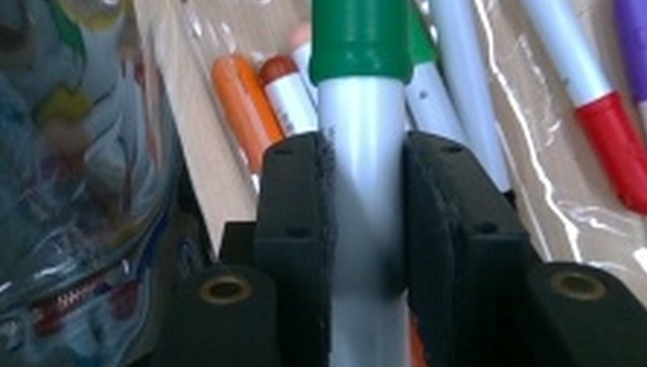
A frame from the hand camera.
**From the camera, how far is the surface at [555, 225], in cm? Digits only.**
24.8

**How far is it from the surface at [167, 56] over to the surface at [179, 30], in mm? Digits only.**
12

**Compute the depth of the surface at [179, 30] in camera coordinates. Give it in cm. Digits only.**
25.1

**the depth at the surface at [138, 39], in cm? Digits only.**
25.5

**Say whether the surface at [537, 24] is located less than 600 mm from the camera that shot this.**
yep

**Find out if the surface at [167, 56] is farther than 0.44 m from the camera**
nope

